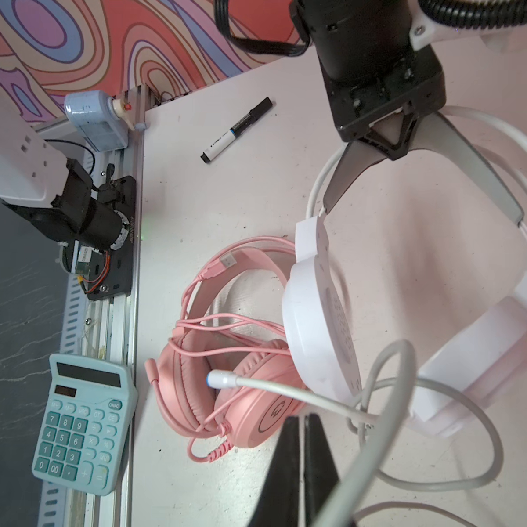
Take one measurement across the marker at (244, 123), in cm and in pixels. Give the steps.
True size ~ 14.4 cm
Edge pixels: (203, 160), (270, 101)
Size in pixels = sqrt((270 - 203)**2 + (160 - 101)**2) = 89 px
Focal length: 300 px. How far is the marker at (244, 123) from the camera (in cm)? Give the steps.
Depth = focal length * true size / size in pixels = 300 * 14.4 / 89 = 48.5 cm
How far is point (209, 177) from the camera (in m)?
0.48
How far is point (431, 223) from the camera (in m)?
0.38
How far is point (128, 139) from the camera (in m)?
0.56
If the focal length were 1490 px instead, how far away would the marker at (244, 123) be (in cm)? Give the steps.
Depth = focal length * true size / size in pixels = 1490 * 14.4 / 89 = 241.1 cm
